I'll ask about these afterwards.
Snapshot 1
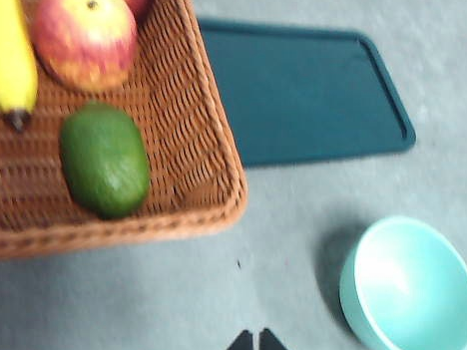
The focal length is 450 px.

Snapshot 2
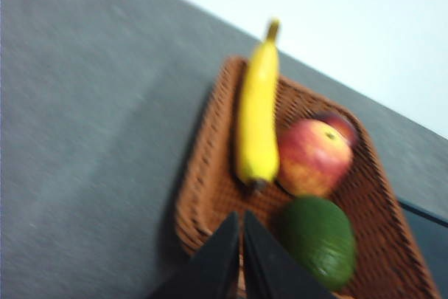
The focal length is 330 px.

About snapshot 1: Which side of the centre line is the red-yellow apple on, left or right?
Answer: Left.
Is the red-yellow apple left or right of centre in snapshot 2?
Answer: Right.
